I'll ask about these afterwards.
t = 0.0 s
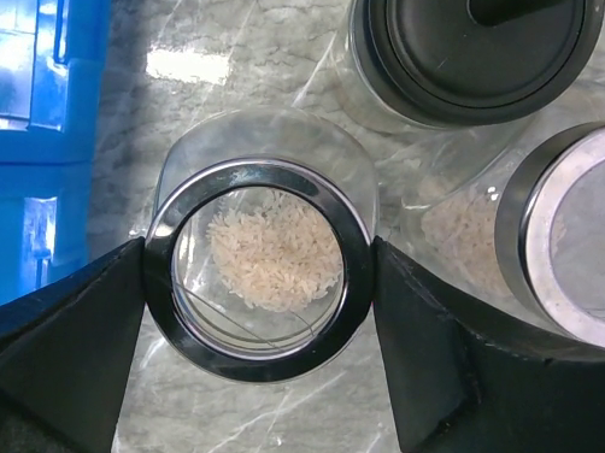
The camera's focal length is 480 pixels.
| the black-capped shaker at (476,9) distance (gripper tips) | 9.1 cm |
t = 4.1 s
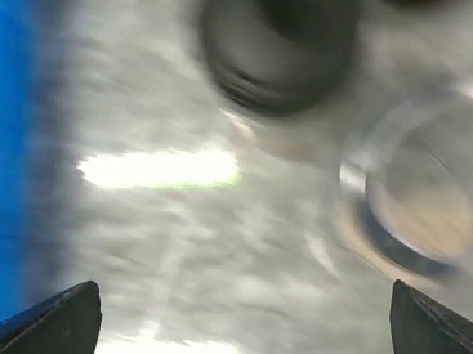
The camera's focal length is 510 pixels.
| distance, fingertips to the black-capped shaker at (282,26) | 9.0 cm |
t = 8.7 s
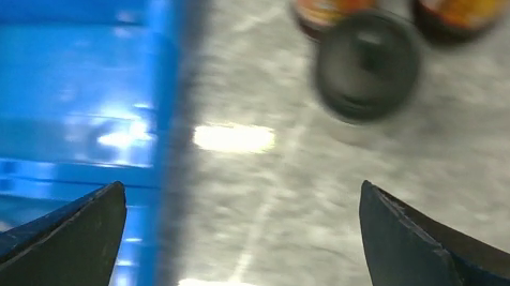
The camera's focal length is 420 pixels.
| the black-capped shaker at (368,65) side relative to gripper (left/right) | right |
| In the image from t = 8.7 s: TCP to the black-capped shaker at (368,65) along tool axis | 9.4 cm |
